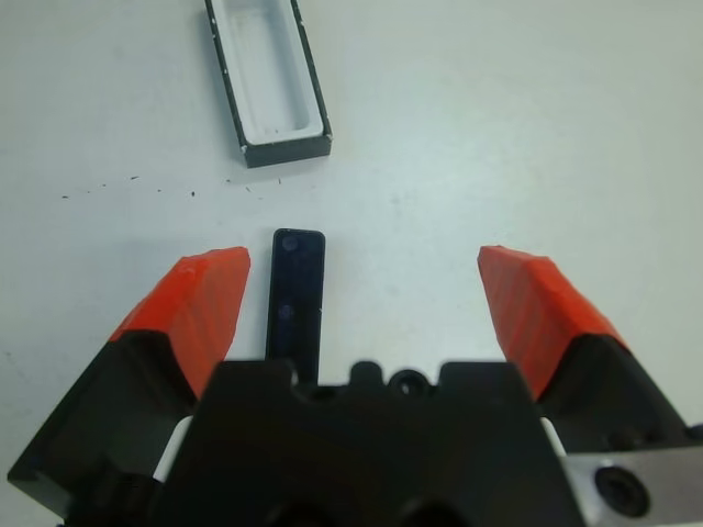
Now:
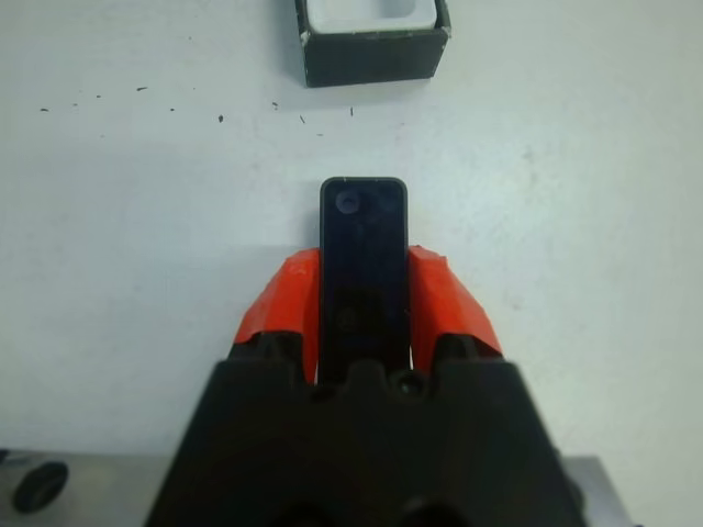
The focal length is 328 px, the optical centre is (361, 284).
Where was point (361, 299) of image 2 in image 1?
[296, 300]
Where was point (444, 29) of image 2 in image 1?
[328, 135]
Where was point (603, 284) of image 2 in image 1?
[446, 275]
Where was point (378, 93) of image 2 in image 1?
[295, 168]
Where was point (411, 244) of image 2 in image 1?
[326, 262]
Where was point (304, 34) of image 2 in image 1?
[243, 147]
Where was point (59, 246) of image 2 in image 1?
[92, 288]
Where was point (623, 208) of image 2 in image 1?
[455, 226]
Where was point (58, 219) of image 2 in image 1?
[88, 270]
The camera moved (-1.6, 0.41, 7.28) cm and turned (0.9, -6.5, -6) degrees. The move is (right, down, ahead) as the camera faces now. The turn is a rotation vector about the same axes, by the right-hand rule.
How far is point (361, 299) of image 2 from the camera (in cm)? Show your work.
In image 1: (296, 300)
Lens distortion: small
With the camera's turn undone = (296, 300) rotated by (-0.9, 6.5, 6) degrees = (332, 300)
Disparity in x = 332 - 361 = -29 px
Pixels from centre = 332 - 361 = -29 px
Depth = (focal length · move right - pixels from centre · move ahead) / disparity = (328 · (-1.6) - (-29) · 7.28) / (-29) = (-524.8 - (-211.12)) / (-29) = -313.68 / (-29) = 10.8 cm
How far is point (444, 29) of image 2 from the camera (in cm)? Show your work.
In image 1: (328, 135)
Lens distortion: small
With the camera's turn undone = (328, 135) rotated by (-0.9, 6.5, 6) degrees = (381, 141)
Disparity in y = 141 - 29 = 112 px
Pixels from centre = 141 - 284 = -143 px
Depth = (focal length · move down - pixels from centre · move ahead) / disparity = (328 · 0.41 - (-143) · 7.28) / 112 = (134.48 - (-1041.04)) / 112 = 1175.52 / 112 = 10.5 cm
